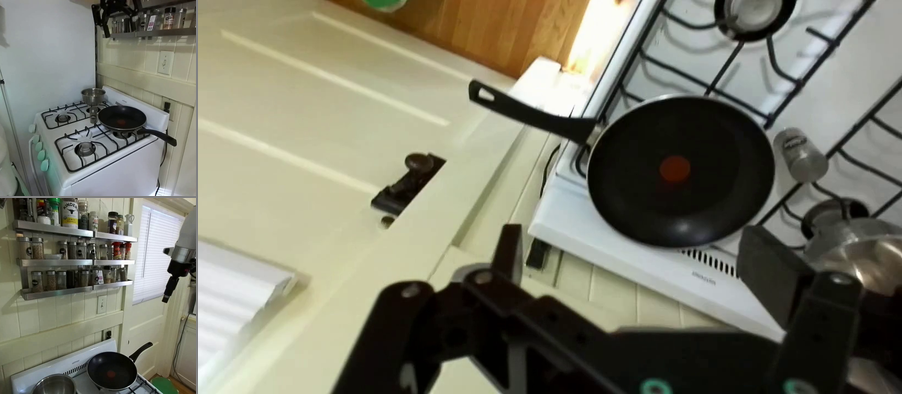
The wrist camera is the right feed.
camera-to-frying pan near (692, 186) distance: 62.5cm
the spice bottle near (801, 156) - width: 4.7cm
